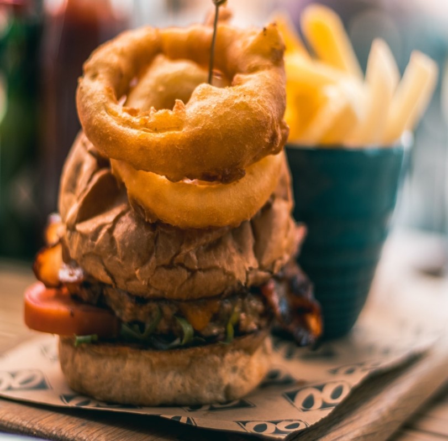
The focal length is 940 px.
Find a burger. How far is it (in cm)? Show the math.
Pixel: (165, 244)
Endpoints: (152, 405), (193, 29)
Size in pixels = √((193 - 152)² + (405 - 29)²) = 378 px
True size ≈ 18.0 cm
Depth = focal length × true size / size in pixels = 940 × 18.0 / 378 = 44.8 cm
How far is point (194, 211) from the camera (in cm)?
42.3
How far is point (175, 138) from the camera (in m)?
0.41
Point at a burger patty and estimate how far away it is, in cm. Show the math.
Pixel: (193, 311)
Endpoints: (72, 291), (270, 320)
Size in pixels = √((270 - 72)² + (320 - 291)²) = 200 px
True size ≈ 9.5 cm
Depth = focal length × true size / size in pixels = 940 × 9.5 / 200 = 44.6 cm
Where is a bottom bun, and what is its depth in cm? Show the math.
Pixel: (167, 372)
Endpoints: (64, 373), (268, 367)
Size in pixels = √((268 - 64)² + (373 - 367)²) = 204 px
True size ≈ 9.8 cm
Depth = focal length × true size / size in pixels = 940 × 9.8 / 204 = 45.2 cm
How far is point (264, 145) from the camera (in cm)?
42.3
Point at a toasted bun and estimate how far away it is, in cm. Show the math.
Pixel: (163, 243)
Endpoints: (61, 214), (284, 263)
Size in pixels = √((284 - 61)² + (263 - 214)²) = 228 px
True size ≈ 10.8 cm
Depth = focal length × true size / size in pixels = 940 × 10.8 / 228 = 44.5 cm
